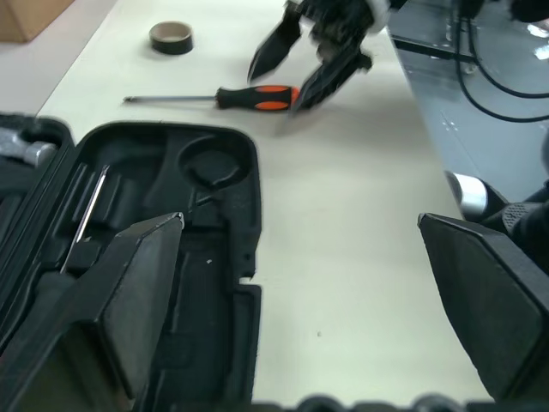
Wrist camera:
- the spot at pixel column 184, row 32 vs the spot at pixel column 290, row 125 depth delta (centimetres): 8.8
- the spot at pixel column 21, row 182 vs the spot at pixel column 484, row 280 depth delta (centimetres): 15.5
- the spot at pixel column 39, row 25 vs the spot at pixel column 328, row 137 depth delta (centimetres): 9.0
